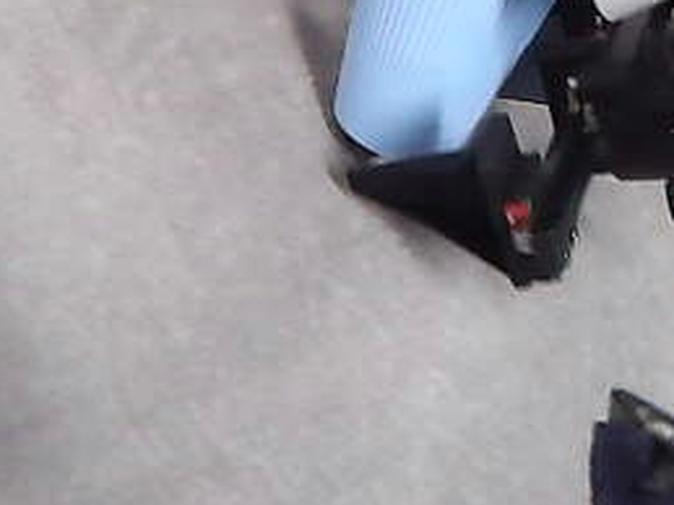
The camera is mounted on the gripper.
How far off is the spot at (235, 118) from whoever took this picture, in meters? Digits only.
0.486
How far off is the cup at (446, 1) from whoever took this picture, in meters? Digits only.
0.430
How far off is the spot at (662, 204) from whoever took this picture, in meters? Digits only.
0.573
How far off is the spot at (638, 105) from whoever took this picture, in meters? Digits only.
0.415
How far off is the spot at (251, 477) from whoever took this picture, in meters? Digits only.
0.419
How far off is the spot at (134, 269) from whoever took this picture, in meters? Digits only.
0.435
